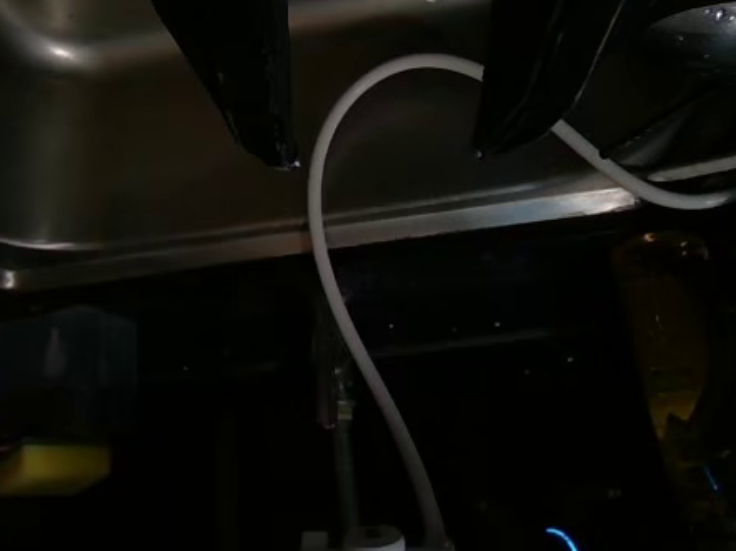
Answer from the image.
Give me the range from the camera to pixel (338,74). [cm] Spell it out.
Fifty-two centimetres
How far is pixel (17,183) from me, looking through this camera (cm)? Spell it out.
Forty-eight centimetres
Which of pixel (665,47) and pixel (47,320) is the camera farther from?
Pixel (47,320)
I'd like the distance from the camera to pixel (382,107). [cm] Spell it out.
Fifty-two centimetres
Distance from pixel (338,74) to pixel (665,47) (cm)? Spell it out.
Thirty centimetres
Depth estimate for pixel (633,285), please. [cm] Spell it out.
Fifty-two centimetres
